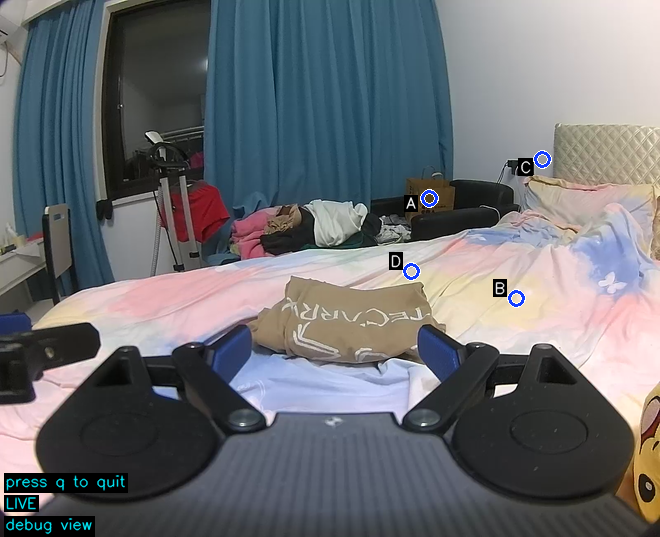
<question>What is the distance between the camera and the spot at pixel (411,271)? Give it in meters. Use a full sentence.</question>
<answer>Seen from the camera, the spot at pixel (411,271) lies at a depth of 0.68 m.</answer>
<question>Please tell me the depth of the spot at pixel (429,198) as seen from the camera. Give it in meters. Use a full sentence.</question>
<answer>The estimated depth of the spot at pixel (429,198) from the camera is 1.71 m.</answer>
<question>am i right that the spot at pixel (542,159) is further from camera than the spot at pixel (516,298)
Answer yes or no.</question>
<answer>Yes.</answer>
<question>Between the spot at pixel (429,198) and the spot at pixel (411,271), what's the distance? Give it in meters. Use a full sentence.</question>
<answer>The distance from the spot at pixel (429,198) to the spot at pixel (411,271) is 1.15 m.</answer>
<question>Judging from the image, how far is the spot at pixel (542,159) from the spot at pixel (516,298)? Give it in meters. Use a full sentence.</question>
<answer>The real-world distance between the spot at pixel (542,159) and the spot at pixel (516,298) is approximately 1.19 m.</answer>
